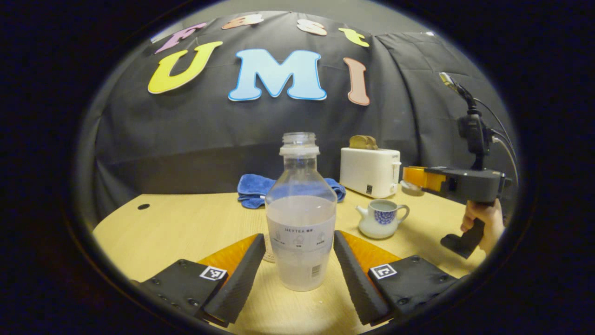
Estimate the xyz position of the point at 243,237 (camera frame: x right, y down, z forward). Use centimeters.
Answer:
(-11.2, 15.5, 26.3)

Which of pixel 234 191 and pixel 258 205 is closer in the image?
pixel 258 205

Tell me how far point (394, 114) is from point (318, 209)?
816 millimetres

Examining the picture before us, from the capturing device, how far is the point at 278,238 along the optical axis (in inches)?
4.45

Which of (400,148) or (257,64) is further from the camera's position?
(400,148)

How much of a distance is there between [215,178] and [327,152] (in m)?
0.445

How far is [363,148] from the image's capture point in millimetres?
471

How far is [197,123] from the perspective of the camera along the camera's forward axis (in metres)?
0.425

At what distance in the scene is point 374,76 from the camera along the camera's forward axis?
575 mm

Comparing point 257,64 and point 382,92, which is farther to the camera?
point 382,92

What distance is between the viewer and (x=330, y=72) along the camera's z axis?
0.512m

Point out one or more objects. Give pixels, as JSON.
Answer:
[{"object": "water bottle", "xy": [300, 218]}]

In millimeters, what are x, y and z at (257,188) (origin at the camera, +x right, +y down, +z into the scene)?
(-128, 65, 458)

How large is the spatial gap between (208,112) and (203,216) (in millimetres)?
400

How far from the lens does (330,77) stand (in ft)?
1.690

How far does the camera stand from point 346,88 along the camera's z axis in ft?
1.764

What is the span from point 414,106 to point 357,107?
0.439 metres

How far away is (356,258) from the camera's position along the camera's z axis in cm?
8.6
